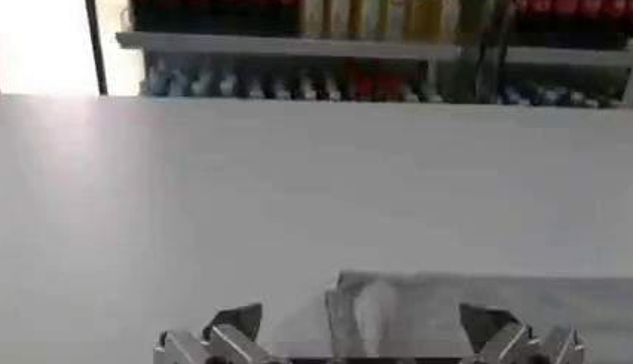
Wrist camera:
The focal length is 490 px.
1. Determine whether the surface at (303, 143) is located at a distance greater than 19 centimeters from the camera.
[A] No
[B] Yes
[B] Yes
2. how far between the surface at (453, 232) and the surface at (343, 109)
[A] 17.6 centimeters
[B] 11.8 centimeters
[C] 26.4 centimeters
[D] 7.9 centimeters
[C] 26.4 centimeters
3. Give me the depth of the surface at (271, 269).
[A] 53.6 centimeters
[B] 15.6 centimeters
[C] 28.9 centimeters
[C] 28.9 centimeters
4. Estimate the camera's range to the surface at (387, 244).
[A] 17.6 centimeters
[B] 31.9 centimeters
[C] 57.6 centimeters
[B] 31.9 centimeters
